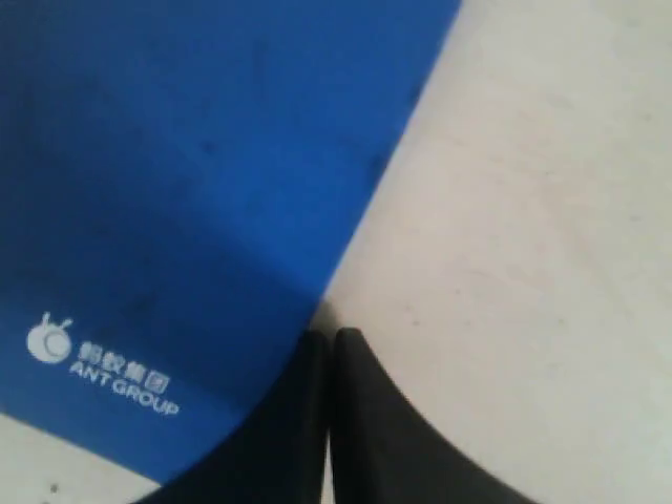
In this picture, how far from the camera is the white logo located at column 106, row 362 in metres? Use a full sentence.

The depth of the white logo located at column 106, row 362 is 0.113 m.

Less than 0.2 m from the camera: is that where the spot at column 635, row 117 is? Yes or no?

yes

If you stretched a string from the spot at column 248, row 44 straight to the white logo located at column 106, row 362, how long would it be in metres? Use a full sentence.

The real-world distance between the spot at column 248, row 44 and the white logo located at column 106, row 362 is approximately 0.074 m.

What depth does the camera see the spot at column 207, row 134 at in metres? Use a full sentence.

The distance from the camera to the spot at column 207, row 134 comes out to 0.107 m.

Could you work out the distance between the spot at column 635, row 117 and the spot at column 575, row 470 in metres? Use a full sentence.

As the crow flies, the spot at column 635, row 117 to the spot at column 575, row 470 is 0.083 m.

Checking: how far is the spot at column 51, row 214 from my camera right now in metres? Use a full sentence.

Looking through the camera, the spot at column 51, row 214 is about 0.108 m away.

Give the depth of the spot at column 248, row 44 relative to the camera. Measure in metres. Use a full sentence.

In camera coordinates, the spot at column 248, row 44 has a depth of 0.104 m.

